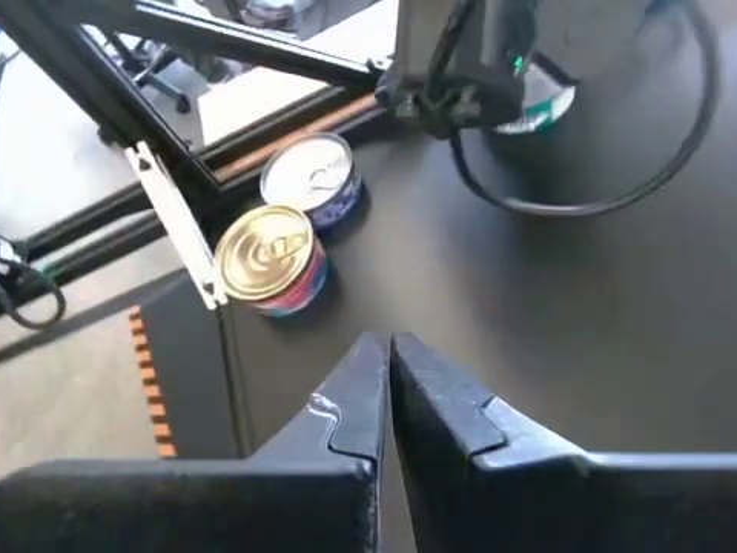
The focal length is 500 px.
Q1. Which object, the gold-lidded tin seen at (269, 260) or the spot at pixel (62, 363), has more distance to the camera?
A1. the spot at pixel (62, 363)

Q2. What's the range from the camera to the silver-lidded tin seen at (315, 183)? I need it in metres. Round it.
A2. The depth is 0.43 metres.

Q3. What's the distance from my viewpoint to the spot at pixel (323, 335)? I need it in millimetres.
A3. Around 391 millimetres.

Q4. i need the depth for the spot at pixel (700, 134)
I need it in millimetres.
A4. I'd estimate 374 millimetres.

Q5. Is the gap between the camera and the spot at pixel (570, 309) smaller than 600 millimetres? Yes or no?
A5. yes

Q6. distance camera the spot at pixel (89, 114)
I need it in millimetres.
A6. That's 377 millimetres.

